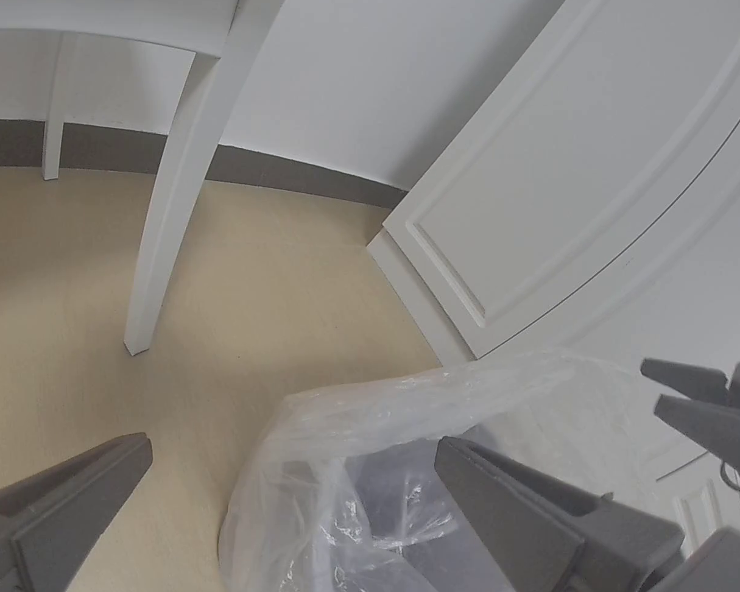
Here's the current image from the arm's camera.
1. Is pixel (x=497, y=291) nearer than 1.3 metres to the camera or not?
Yes
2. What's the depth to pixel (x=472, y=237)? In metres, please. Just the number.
0.675
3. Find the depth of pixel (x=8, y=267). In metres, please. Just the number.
0.233
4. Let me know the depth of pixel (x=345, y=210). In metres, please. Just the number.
0.945
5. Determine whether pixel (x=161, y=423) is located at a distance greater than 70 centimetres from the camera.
No
